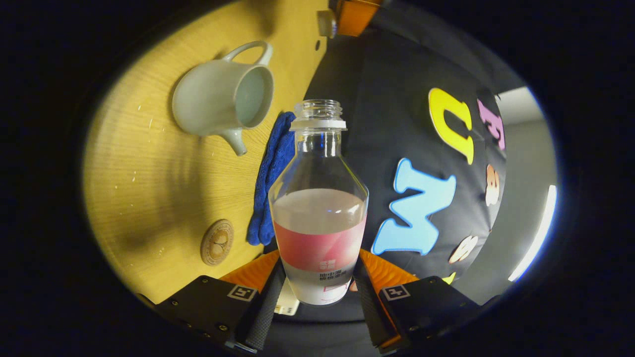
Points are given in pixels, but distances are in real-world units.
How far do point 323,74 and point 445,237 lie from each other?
89.3cm

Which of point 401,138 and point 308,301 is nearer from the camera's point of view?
point 308,301

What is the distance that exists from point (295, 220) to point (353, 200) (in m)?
0.03

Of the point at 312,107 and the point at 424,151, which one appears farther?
the point at 424,151

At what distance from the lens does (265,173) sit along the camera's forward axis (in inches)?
12.79

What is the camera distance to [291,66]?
0.27 metres

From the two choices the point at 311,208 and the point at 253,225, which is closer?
the point at 311,208

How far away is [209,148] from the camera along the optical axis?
0.16m

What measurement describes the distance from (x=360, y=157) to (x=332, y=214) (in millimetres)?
412

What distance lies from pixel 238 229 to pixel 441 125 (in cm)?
71.7

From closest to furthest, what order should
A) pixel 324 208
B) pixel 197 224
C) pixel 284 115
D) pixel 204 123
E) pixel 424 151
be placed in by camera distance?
pixel 324 208 < pixel 204 123 < pixel 197 224 < pixel 284 115 < pixel 424 151

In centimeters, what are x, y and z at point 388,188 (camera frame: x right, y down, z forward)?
(21.5, 2.1, 45.3)

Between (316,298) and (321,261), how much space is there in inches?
2.49

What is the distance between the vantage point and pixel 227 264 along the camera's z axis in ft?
0.86

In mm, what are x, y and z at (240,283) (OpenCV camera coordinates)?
(-48, 71, 69)

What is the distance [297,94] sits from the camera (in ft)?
1.30

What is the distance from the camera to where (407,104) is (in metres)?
0.42

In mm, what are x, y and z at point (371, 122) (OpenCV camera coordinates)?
(166, -214, 440)

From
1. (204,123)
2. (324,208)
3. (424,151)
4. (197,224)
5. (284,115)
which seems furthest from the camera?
(424,151)

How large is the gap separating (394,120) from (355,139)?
15.8 centimetres

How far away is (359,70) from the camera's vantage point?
17.02 inches

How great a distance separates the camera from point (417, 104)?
41.6 cm

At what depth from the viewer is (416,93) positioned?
16.15 inches
